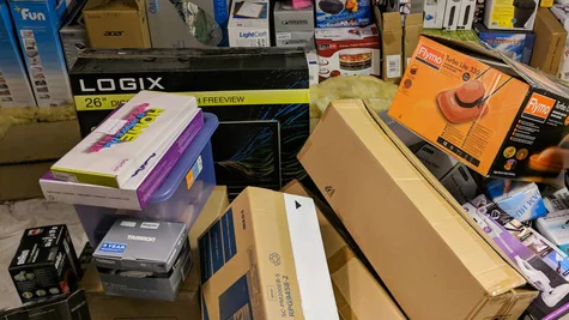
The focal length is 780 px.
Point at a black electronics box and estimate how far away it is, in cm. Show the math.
Location: (221, 91)
Edges: (77, 62), (307, 127)
Size in pixels = sqrt((307 - 77)^2 + (127 - 62)^2) = 239 px
True size ≈ 75.8 cm
Distance = focal length * true size / size in pixels = 780 * 75.8 / 239 = 247.4 cm
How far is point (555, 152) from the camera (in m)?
2.263
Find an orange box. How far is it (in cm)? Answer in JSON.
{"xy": [492, 113], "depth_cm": 217.8}
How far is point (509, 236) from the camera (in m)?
2.122
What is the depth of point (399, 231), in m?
1.974
